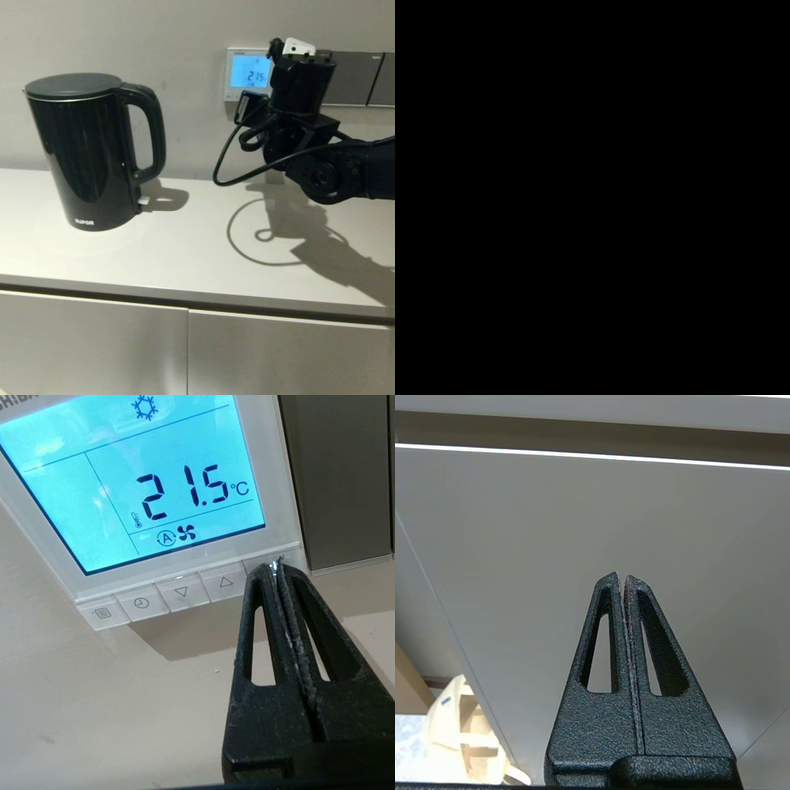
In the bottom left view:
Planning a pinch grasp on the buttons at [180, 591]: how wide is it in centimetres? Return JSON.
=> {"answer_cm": 1.5}
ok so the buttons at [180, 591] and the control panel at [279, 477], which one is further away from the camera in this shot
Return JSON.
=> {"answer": "buttons"}
